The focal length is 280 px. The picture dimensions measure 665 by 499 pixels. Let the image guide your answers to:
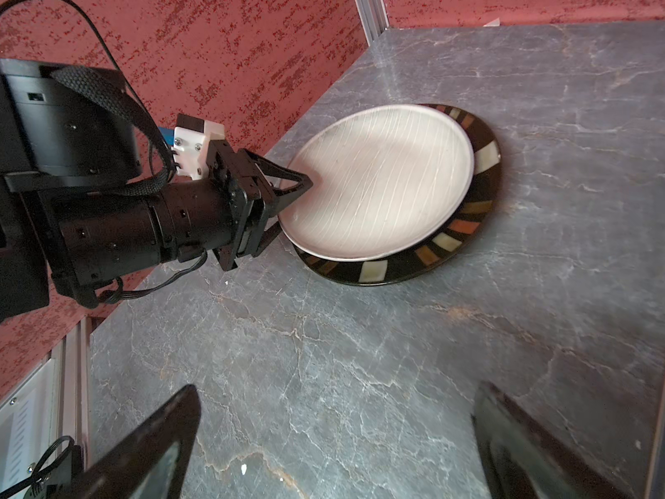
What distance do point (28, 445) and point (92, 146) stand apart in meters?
0.439

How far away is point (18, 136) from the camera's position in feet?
0.470

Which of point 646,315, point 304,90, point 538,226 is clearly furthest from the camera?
point 304,90

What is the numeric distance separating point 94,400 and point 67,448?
0.048 metres

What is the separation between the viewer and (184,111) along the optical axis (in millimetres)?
428

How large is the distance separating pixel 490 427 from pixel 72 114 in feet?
0.744

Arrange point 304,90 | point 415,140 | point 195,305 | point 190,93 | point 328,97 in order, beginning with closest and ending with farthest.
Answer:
point 415,140
point 195,305
point 190,93
point 328,97
point 304,90

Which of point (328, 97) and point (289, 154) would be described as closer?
point (289, 154)

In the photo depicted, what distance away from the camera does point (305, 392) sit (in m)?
0.246

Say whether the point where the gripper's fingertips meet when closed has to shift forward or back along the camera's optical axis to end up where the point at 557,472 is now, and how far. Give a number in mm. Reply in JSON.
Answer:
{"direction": "back", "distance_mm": 33}

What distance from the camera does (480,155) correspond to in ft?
0.856

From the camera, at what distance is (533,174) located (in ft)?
0.829

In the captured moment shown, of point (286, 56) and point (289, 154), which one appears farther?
point (286, 56)

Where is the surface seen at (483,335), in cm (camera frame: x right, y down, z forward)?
(11.1, 5.9, 20.8)

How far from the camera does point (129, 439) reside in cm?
7.2

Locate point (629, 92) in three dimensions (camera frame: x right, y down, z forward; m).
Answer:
(0.270, -0.134, 0.252)

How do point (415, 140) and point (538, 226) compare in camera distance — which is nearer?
point (538, 226)

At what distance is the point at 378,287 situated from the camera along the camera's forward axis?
26.4 cm

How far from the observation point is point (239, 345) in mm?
301

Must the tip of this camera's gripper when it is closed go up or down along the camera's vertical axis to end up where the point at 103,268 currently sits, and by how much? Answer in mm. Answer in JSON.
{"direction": "up", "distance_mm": 37}

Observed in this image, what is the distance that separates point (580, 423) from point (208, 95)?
0.543 metres

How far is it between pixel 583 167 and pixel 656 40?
0.160 meters

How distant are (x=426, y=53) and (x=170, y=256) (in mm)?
441

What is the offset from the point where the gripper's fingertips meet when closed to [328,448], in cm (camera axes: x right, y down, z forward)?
(-0.2, 9.3, 12.1)

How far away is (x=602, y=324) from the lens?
0.183 metres

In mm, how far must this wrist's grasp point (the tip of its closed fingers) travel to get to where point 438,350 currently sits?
148

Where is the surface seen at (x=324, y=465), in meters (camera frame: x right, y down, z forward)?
(-0.006, 0.150, 0.213)
